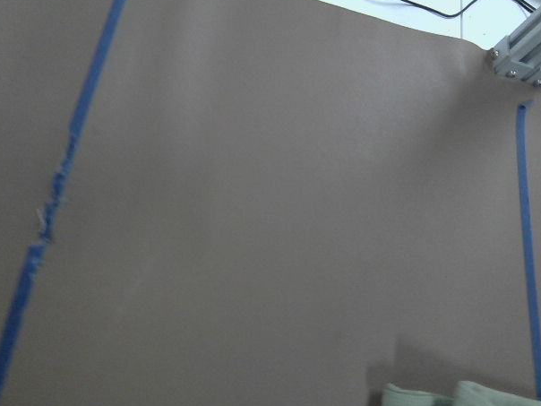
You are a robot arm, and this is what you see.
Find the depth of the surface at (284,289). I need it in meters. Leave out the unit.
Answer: 0.315
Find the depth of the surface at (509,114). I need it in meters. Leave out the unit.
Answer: 0.415
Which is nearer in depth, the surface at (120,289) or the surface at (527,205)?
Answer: surface at (120,289)
